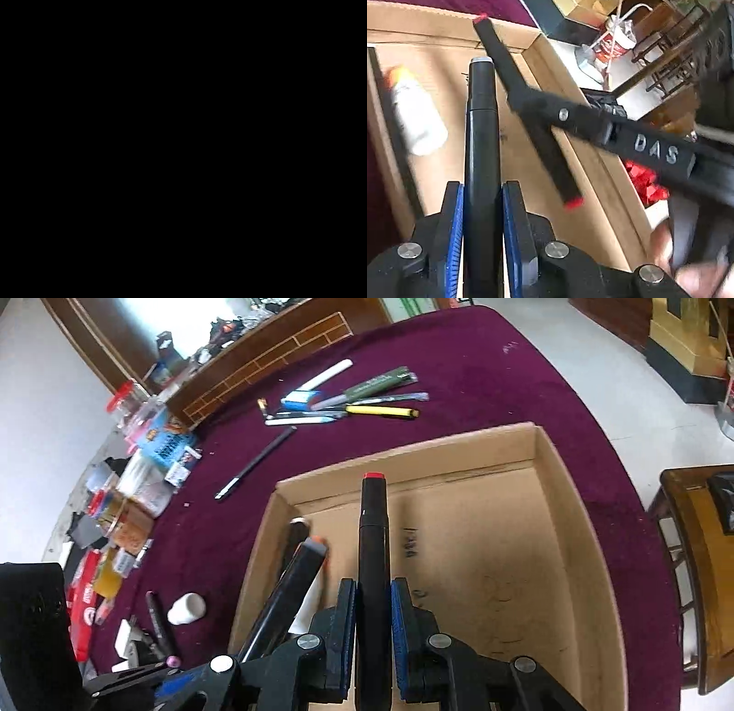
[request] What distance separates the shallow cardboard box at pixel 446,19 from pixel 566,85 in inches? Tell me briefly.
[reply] About 5.5 in, straight-line.
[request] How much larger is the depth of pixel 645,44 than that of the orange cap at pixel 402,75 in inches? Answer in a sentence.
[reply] Pixel 645,44 is 117.8 in farther back.
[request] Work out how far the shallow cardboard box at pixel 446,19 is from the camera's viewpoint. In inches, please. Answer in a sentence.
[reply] Its depth is about 9.2 in.
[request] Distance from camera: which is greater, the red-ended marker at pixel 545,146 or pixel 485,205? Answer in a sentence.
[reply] I think the red-ended marker at pixel 545,146.
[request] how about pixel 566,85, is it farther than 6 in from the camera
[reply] Yes.
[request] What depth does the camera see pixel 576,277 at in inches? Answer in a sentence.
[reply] Its depth is about 2.9 in.
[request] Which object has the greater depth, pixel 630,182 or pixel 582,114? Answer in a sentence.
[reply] It would be pixel 630,182.
